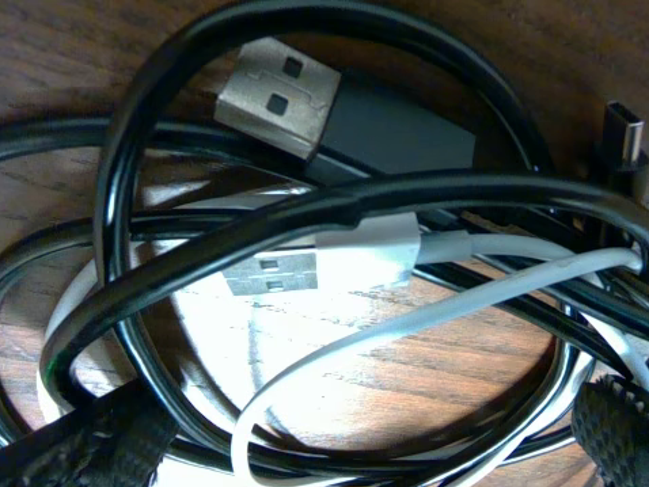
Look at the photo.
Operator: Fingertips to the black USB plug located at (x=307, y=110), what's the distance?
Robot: Around 2.5 in.
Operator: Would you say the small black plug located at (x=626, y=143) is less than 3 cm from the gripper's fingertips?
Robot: No.
